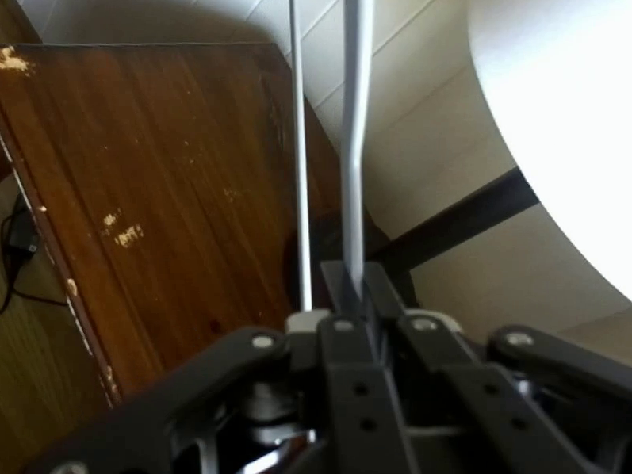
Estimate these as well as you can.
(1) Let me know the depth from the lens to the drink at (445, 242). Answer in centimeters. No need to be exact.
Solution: I'd need a view that shows the drink, and this one doesn't.
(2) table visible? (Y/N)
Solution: Y
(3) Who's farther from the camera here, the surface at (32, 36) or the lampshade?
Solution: The surface at (32, 36), by depth.
